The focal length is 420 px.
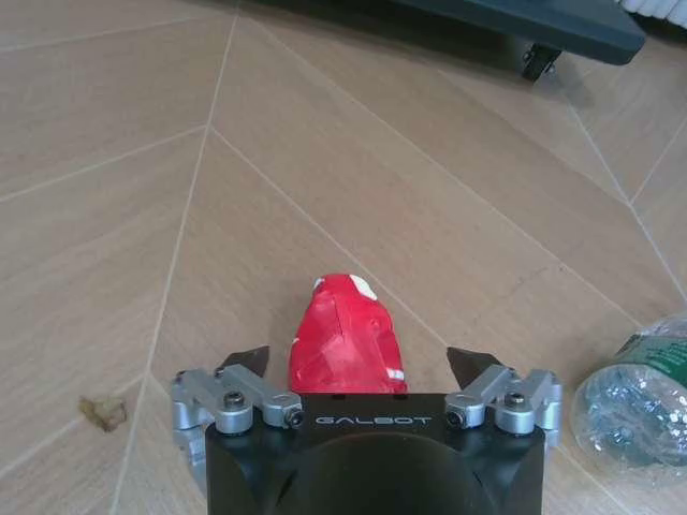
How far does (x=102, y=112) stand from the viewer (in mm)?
305

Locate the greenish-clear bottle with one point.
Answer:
[636,402]

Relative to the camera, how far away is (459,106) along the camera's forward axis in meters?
0.43

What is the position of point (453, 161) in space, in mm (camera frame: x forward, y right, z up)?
(374, 103, 88)

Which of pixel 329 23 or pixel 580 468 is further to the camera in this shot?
pixel 329 23

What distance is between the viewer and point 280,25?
0.44 meters

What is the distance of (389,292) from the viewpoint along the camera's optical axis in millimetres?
273

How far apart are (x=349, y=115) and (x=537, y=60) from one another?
0.27 meters

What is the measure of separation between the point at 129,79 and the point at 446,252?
0.929 ft

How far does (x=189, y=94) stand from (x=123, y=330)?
21.1 centimetres

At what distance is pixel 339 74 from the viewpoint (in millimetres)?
412

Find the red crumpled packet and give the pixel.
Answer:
(346, 348)

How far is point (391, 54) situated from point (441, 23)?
0.459 ft

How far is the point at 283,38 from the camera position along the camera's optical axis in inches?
16.77

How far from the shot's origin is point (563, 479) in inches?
8.89

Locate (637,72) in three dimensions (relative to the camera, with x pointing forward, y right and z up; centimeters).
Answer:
(62.5, 44.9, 28.3)

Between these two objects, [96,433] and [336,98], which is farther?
[336,98]

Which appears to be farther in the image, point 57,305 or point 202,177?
point 202,177

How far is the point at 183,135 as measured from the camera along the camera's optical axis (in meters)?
0.31
